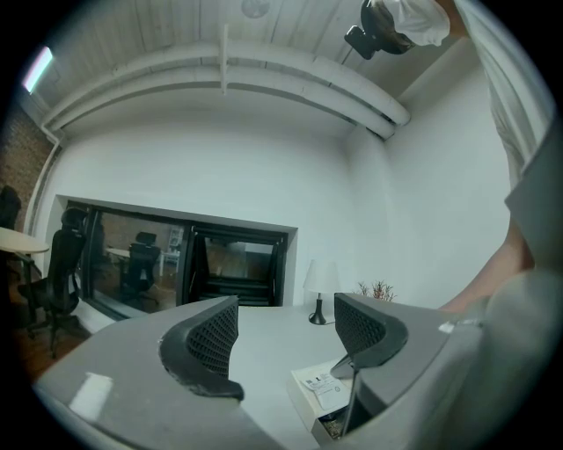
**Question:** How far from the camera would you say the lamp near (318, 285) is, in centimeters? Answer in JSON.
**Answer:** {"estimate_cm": 63}

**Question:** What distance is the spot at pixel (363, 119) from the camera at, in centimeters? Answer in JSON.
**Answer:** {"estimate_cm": 90}

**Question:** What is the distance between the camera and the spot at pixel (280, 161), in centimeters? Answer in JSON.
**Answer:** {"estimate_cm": 112}

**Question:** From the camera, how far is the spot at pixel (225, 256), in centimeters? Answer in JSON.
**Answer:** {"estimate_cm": 141}

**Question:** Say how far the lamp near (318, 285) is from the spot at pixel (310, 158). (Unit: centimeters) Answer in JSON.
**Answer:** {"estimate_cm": 114}

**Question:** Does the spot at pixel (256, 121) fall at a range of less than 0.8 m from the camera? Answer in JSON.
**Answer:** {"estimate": false}

